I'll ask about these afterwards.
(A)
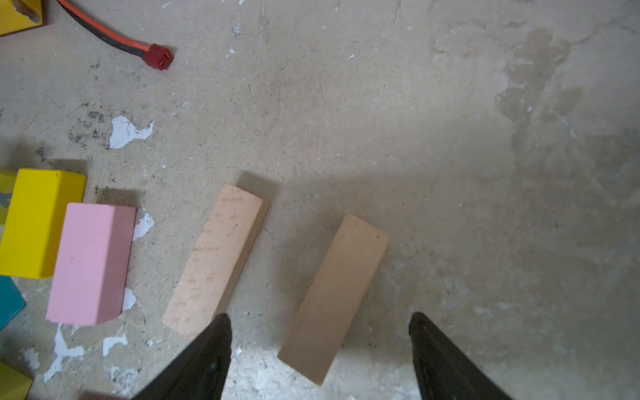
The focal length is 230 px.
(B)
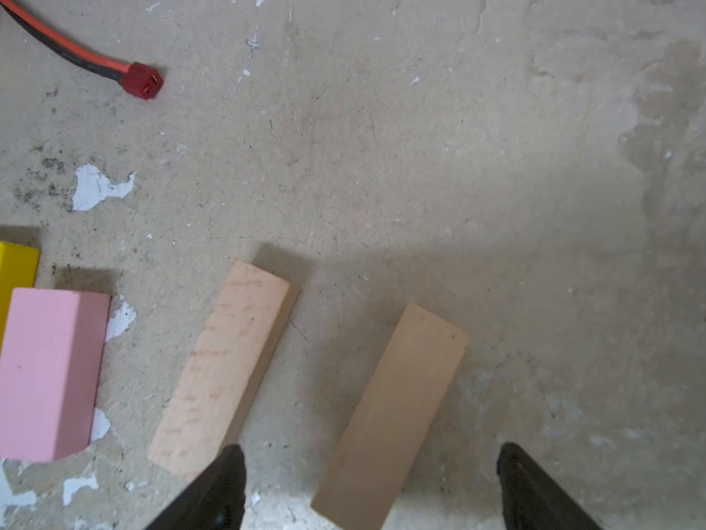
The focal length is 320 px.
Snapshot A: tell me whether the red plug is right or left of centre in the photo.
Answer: left
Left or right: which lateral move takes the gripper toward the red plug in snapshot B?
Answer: left
